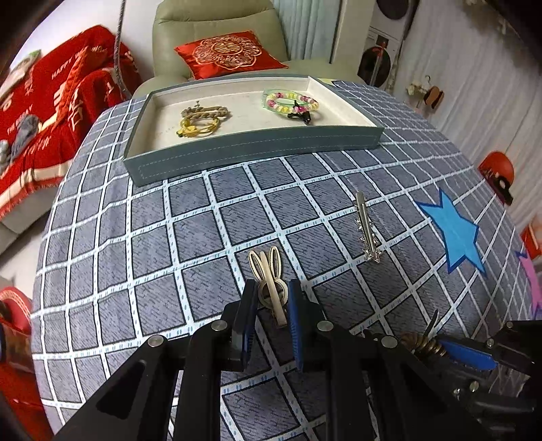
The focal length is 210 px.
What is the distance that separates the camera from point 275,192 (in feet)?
0.586

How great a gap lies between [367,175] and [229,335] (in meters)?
0.204

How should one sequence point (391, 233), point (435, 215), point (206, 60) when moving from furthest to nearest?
point (206, 60)
point (435, 215)
point (391, 233)

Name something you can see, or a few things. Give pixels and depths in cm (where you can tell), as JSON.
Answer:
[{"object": "beaded bracelet", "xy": [291, 101]}, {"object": "silver spiked hair clip", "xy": [366, 231], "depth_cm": 15.9}, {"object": "braided bracelet", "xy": [203, 112]}, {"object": "worktop", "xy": [203, 217], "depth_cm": 15.8}, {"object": "grey-blue tray", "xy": [250, 149], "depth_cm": 18.6}, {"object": "cream rabbit-ear hair clip", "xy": [269, 277], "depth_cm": 13.4}]

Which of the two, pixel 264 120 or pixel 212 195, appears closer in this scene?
pixel 212 195

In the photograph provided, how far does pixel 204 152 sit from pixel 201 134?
0.068 meters

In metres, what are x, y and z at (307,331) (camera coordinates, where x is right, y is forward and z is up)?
(0.014, 0.078, -0.041)

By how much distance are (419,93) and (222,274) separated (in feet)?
7.874

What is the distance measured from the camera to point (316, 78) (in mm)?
307

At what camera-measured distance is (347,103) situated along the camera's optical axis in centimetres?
26.1

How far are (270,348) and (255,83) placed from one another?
15.05 inches

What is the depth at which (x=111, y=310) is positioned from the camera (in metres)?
0.109

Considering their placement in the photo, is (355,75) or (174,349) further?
(355,75)

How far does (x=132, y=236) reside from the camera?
143mm

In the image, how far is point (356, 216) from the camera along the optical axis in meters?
0.172

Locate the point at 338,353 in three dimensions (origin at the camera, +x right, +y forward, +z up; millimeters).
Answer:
(23, 63, -43)

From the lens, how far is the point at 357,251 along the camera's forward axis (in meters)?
0.153

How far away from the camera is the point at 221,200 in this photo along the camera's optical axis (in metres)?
0.168
